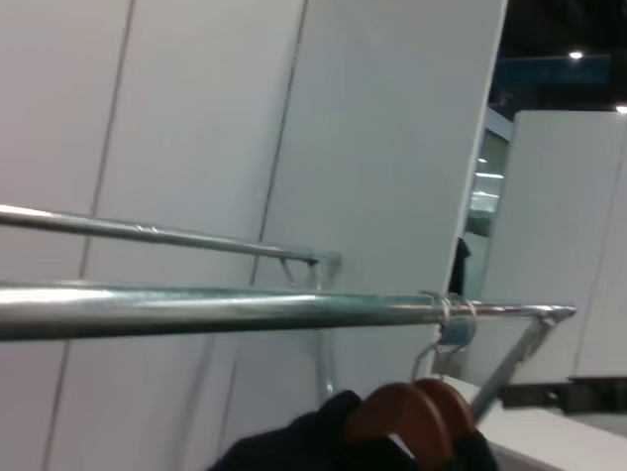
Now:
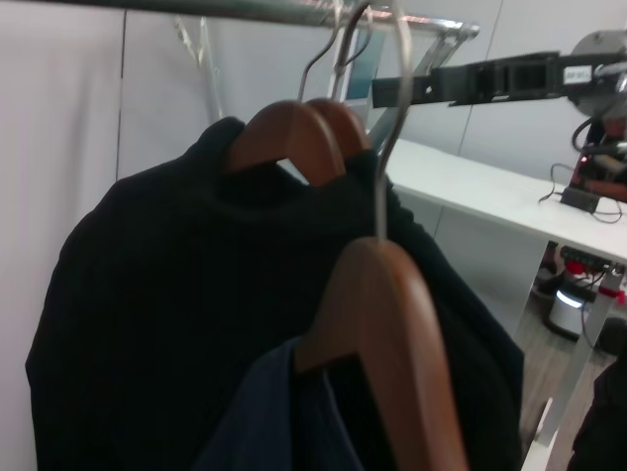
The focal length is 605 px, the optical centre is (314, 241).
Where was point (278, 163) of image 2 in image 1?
[389, 436]
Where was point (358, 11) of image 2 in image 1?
[461, 310]
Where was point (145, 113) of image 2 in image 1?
[259, 367]
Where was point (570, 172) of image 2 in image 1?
out of view
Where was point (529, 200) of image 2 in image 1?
out of view
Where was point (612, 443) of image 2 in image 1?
out of view
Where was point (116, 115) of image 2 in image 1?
[234, 368]
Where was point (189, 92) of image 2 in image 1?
[301, 350]
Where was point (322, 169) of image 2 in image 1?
[432, 449]
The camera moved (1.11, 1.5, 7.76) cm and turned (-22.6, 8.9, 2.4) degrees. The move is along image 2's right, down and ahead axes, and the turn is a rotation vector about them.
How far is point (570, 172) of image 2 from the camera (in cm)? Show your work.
Same point in image 1: out of view, so can't triangulate
Estimated depth ~ 236.3 cm
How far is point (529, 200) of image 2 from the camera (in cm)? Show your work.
Same point in image 1: out of view, so can't triangulate
Estimated depth ~ 203.6 cm
